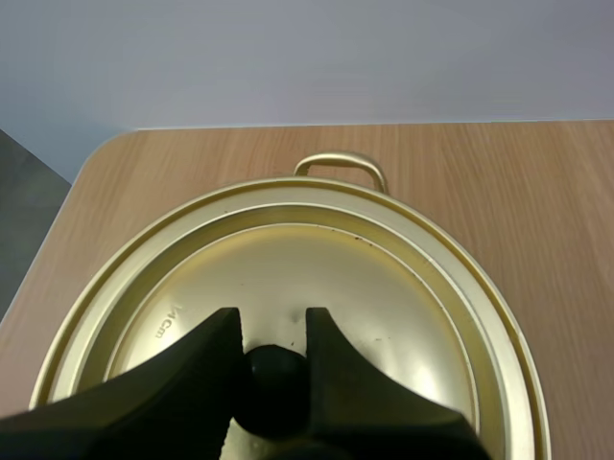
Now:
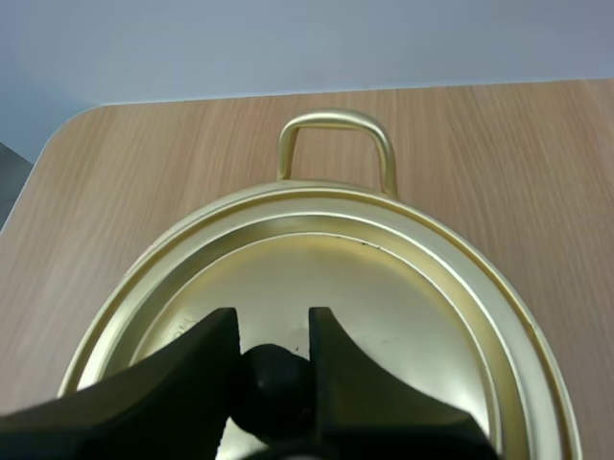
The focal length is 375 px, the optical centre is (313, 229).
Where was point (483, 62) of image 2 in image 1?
[474, 104]
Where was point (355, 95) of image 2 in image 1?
[362, 128]
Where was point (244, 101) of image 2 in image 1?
[262, 130]
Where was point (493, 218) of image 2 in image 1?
[480, 240]
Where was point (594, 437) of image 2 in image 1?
[560, 431]
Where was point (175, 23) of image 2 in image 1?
[207, 64]
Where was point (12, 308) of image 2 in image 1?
[54, 308]
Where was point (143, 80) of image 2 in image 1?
[174, 110]
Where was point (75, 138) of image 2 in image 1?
[110, 158]
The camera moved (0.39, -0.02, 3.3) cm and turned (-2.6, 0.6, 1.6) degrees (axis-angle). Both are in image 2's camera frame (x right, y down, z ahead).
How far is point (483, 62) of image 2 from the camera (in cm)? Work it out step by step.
In image 1: (474, 104)
Lens distortion: small
Corrected for the turn = (474, 104) rotated by (2.6, -0.6, -1.6) degrees = (468, 81)
Parallax in y = 81 - 62 = 19 px
Pixels from centre = 81 - 229 = -148 px
Depth = (focal length × move down - pixels from centre × move ahead) / parallax = (375 × (-0.02) - (-148) × 3.3) / 19 = (-7.5 - (-488.4)) / 19 = 480.9 / 19 = 25.3 cm
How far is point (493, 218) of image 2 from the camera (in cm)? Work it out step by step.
In image 1: (480, 240)
Lens distortion: small
Corrected for the turn = (480, 240) rotated by (2.6, -0.6, -1.6) degrees = (475, 218)
Parallax in x = 475 - 493 = -18 px
Pixels from centre = 475 - 313 = 162 px
Depth = (focal length × move right - pixels from centre × move ahead) / parallax = (375 × 0.39 - 162 × 3.3) / (-18) = (146.25 - 534.6) / (-18) = -388.35 / (-18) = 21.6 cm
